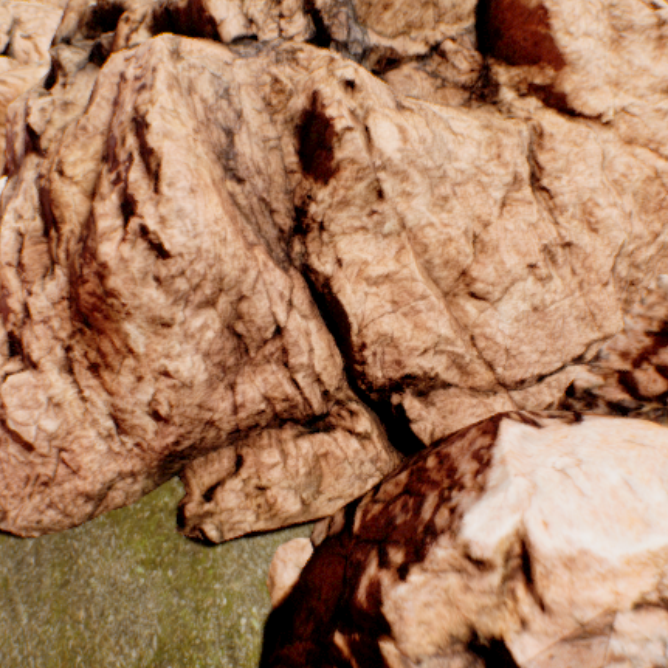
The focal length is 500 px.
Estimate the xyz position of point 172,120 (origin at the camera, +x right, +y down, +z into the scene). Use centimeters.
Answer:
(-203, -270, 654)

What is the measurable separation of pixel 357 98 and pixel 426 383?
420 cm

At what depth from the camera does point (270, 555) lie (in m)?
6.98

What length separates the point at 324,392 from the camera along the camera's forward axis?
7453 mm

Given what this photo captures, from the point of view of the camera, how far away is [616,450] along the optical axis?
5.40 m

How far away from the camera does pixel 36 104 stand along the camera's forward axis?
29.3ft

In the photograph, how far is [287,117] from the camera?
7.50 meters

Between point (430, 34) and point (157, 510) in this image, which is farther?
point (430, 34)

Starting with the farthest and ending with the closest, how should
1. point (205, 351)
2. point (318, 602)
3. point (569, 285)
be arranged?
point (569, 285), point (205, 351), point (318, 602)

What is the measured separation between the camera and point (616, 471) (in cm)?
514

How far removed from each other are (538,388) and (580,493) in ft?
8.41

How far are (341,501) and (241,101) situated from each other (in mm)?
5916

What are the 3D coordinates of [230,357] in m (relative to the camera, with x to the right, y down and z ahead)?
(-1.45, 0.35, 7.06)

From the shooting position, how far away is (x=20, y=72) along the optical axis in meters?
11.9

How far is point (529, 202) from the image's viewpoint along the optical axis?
23.9 feet

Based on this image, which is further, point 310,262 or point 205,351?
point 310,262

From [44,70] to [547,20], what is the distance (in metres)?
10.8

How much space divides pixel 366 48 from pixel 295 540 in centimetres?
743

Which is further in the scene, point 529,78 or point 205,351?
point 529,78

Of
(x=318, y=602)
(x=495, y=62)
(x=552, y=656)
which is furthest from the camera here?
(x=495, y=62)

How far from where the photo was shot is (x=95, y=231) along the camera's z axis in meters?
6.64

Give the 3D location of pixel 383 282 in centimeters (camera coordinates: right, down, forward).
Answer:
(74, -73, 727)

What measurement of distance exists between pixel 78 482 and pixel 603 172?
9.06 meters
